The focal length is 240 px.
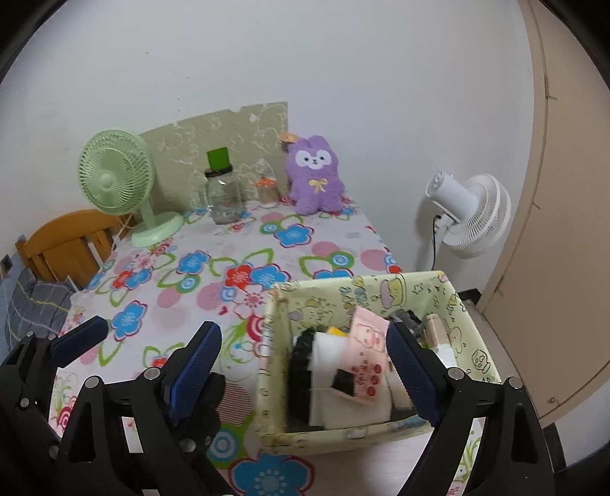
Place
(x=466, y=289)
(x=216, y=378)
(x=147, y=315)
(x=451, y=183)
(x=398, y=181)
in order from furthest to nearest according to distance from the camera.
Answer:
(x=466, y=289)
(x=398, y=181)
(x=451, y=183)
(x=147, y=315)
(x=216, y=378)

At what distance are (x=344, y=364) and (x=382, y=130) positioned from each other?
66.2 cm

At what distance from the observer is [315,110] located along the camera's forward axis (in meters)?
0.546

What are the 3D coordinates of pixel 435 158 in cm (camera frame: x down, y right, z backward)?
(-34.9, 44.7, -65.2)

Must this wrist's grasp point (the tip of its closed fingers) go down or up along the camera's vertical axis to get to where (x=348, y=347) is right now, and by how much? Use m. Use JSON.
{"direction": "down", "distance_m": 0.036}

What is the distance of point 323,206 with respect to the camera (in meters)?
0.562

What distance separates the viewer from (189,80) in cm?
43.8

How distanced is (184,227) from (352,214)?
44.6 centimetres

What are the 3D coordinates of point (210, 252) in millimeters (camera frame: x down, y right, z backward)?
(-20, -195, -469)

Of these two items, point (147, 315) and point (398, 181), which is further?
point (398, 181)

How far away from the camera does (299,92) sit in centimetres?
51.1

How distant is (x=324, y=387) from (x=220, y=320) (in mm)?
208

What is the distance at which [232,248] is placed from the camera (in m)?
0.475

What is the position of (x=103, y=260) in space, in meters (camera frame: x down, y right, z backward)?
(-0.007, -0.792, -0.683)

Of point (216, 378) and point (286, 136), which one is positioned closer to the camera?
point (216, 378)

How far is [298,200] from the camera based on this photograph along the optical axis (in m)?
0.560

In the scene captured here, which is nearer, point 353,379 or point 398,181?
point 353,379

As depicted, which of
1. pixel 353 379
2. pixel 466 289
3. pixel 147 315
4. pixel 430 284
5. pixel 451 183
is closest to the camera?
pixel 353 379

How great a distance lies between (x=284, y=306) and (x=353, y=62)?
650 millimetres

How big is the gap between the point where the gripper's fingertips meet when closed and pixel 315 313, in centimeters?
12.6

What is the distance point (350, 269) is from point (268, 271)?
5.60 inches

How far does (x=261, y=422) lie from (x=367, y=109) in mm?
718

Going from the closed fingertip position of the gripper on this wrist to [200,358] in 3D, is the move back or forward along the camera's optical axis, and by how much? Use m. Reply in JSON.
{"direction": "back", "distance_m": 0.046}

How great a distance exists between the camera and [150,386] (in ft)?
0.197

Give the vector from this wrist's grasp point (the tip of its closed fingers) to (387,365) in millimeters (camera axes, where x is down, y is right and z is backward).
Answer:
(55, 74, -55)

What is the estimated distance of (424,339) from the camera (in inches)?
8.26

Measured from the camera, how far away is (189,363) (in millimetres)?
75
